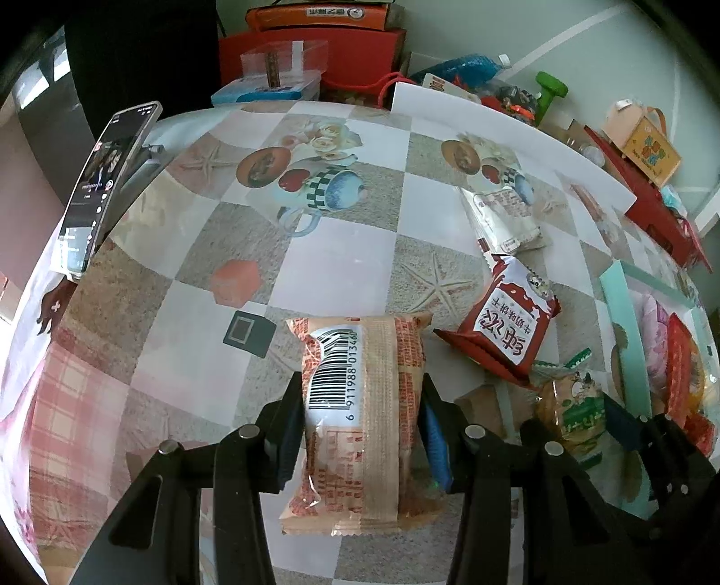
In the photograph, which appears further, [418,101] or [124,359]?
[418,101]

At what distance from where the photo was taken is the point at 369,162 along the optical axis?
19.9cm

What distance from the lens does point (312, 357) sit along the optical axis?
0.10 meters

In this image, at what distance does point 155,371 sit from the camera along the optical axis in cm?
11.4

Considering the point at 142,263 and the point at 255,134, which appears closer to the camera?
the point at 142,263

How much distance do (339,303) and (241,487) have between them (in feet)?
0.35

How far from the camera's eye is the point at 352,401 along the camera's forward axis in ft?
0.30

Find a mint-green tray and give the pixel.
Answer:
[623, 324]

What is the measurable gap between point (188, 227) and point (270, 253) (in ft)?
0.21

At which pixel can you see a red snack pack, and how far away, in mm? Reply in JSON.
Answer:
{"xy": [509, 324], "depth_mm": 124}

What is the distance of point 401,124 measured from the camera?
0.748ft

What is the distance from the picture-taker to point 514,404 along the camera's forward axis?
13.1 cm

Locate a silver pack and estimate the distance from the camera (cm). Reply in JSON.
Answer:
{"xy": [500, 216], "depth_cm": 16.6}

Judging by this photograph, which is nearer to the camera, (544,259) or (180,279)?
(180,279)

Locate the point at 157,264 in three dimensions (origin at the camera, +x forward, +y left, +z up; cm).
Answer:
(13.3, 12.1, 2.7)

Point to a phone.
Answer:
(104, 185)

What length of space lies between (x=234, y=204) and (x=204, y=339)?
9.7 cm

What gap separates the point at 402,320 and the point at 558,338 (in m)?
0.13

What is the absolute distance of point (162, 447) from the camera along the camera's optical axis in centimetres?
6.2

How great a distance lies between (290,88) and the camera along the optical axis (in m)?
0.27

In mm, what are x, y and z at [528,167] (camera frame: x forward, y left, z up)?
(233, -186, 157)

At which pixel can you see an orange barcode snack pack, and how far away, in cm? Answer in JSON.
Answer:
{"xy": [360, 419], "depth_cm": 8.8}
